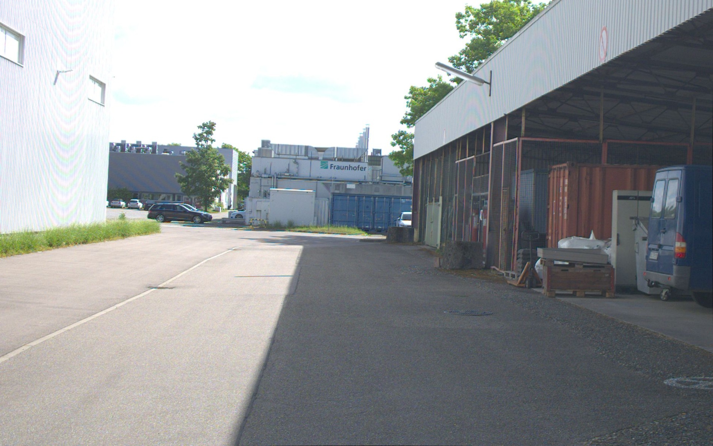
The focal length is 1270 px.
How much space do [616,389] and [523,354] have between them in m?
2.65

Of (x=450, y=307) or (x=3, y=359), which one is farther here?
(x=450, y=307)

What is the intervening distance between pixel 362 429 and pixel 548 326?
8.82m

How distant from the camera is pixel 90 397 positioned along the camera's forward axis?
33.4 feet

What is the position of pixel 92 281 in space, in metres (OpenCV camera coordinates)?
(-4.98, 1.20, 24.17)

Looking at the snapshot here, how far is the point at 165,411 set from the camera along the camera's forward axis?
951 centimetres

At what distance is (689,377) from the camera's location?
12.1 m

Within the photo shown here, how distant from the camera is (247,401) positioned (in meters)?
10.1

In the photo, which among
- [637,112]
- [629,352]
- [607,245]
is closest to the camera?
[629,352]

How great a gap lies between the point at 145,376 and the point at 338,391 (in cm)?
192

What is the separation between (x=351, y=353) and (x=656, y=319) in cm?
663

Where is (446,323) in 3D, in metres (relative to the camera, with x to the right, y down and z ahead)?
(1.23, 1.40, 17.04)

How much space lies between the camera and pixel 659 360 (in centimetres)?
1332

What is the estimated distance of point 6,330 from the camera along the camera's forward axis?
15014 mm

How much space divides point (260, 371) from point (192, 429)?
121 inches

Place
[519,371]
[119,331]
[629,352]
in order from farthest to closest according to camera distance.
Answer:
[119,331], [629,352], [519,371]

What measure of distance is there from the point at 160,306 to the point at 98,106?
35.3 m

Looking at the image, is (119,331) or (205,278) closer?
(119,331)

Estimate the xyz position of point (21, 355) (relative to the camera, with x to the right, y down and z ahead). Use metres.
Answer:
(-3.36, 1.37, 12.85)

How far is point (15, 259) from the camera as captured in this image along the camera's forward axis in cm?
2863

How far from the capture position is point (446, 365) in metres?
12.6

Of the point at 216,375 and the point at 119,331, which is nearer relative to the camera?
the point at 216,375

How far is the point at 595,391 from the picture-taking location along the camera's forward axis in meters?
11.0
